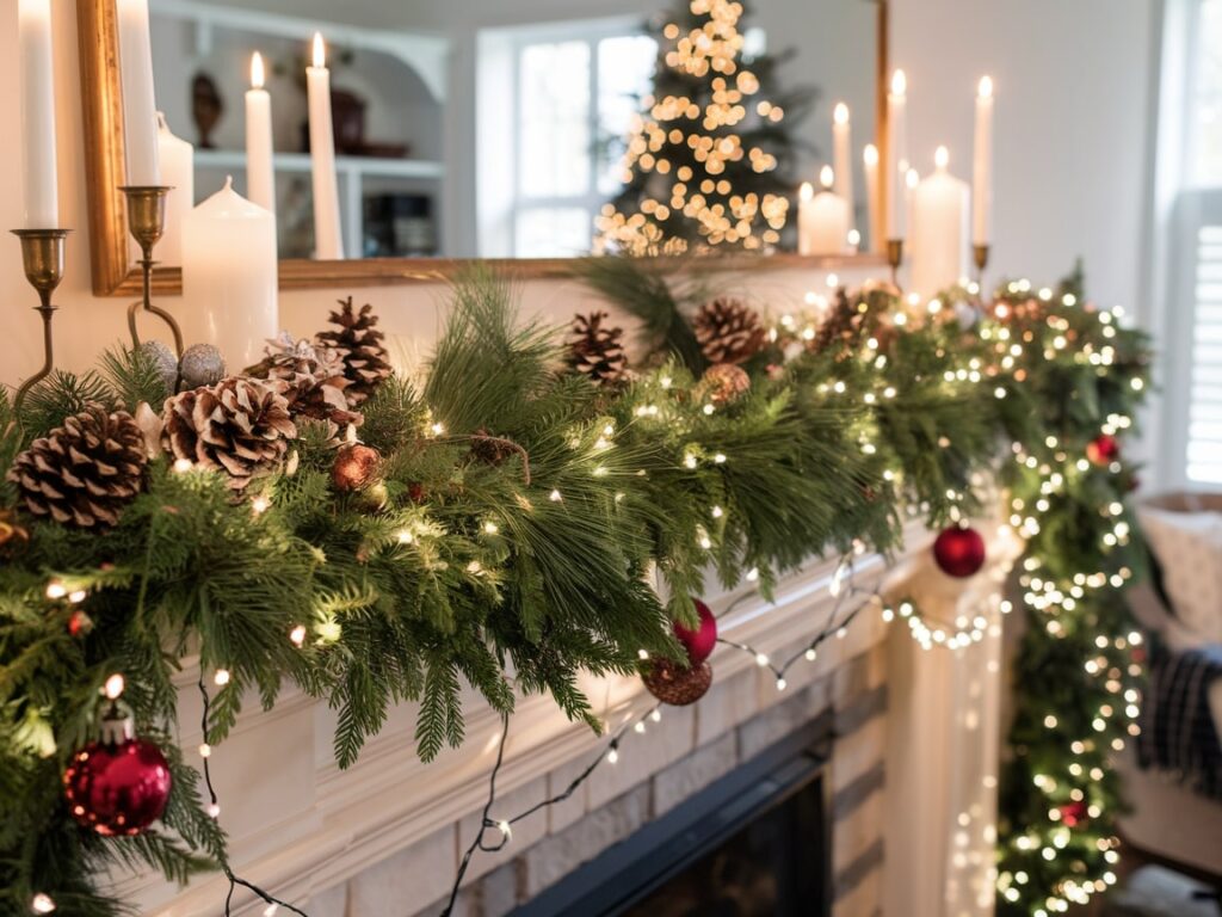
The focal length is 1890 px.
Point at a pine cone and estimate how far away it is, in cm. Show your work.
Pixel: (230, 426)
Edge pixels: (165, 425), (296, 429)
Size in the image = sqrt((296 - 165)**2 + (429 - 425)**2) = 131 px
Actual size ~ 8.4 cm
Distance = focal length * actual size / size in the image = 1890 * 8.4 / 131 = 121.2 cm
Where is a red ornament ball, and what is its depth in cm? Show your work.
Pixel: (117, 783)
Edge pixels: (72, 816), (161, 754)
Size in the image = sqrt((161 - 72)**2 + (816 - 754)**2) = 108 px
Actual size ~ 6.2 cm
Distance = focal length * actual size / size in the image = 1890 * 6.2 / 108 = 108.5 cm
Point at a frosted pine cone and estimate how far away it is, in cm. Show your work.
Pixel: (84, 468)
Edge pixels: (23, 500), (143, 437)
Size in the image = sqrt((143 - 23)**2 + (500 - 437)**2) = 136 px
Actual size ~ 8.3 cm
Distance = focal length * actual size / size in the image = 1890 * 8.3 / 136 = 115.3 cm
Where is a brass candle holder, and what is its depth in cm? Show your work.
Pixel: (42, 282)
Edge pixels: (17, 413), (44, 231)
Size in the image = sqrt((44 - 17)**2 + (413 - 231)**2) = 184 px
Actual size ~ 12.1 cm
Distance = focal length * actual size / size in the image = 1890 * 12.1 / 184 = 124.3 cm
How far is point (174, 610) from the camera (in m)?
1.146
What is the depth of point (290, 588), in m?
1.165
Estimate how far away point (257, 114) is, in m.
1.504
